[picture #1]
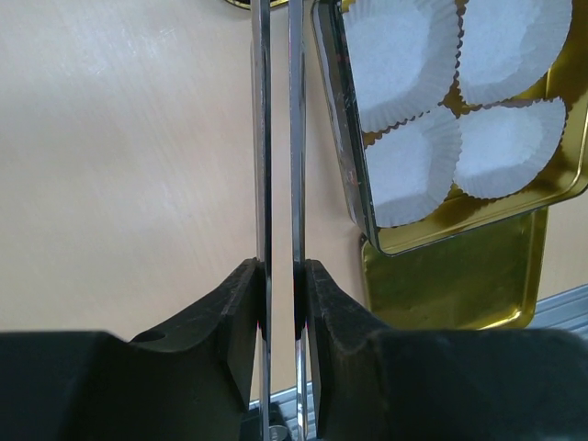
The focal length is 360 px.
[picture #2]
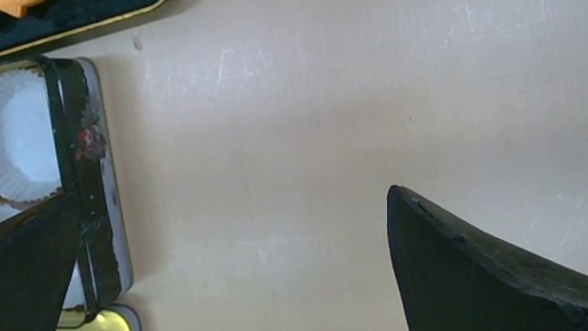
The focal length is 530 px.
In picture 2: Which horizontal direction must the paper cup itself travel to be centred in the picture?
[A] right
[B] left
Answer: A
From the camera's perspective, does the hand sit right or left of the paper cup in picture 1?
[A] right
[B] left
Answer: B
